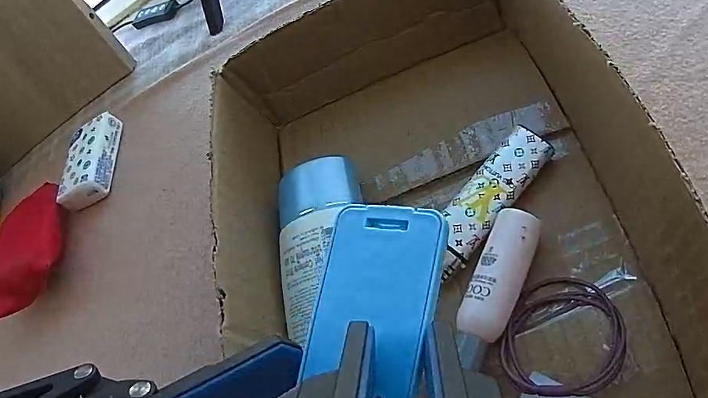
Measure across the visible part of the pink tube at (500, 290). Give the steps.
Real span ≈ 2.1 cm
Endpoints: (470, 278), (518, 298)
Span in the image = sqrt((518 - 470)^2 + (298 - 278)^2) = 52 px
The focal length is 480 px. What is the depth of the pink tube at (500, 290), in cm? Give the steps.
Depth = focal length * real span / span in the image = 480 * 2.1 / 52 = 19.4 cm
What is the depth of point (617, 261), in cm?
18.8
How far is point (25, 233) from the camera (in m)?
0.305
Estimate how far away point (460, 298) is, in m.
0.207
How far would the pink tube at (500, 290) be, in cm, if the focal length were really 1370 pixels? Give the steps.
Depth = focal length * real span / span in the image = 1370 * 2.1 / 52 = 55.3 cm
